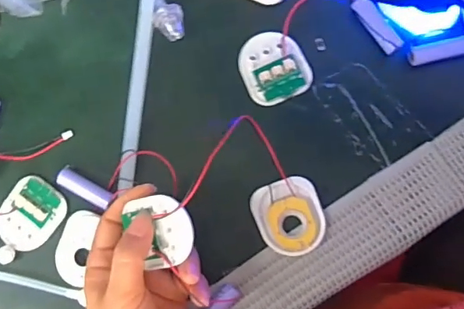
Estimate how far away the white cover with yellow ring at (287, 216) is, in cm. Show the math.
Edge pixels: (275, 181), (305, 254)
Actual size: about 6.1 cm
Apparent size = sqrt((305 - 275)^2 + (254 - 181)^2) = 79 px
Focal length: about 490 px
Depth = focal length * actual size / apparent size = 490 * 6.1 / 79 = 37.8 cm
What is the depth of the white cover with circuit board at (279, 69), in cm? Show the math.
Edge pixels: (257, 34), (287, 100)
Actual size: about 5.9 cm
Apparent size = sqrt((287 - 257)^2 + (100 - 34)^2) = 72 px
Depth = focal length * actual size / apparent size = 490 * 5.9 / 72 = 40.2 cm
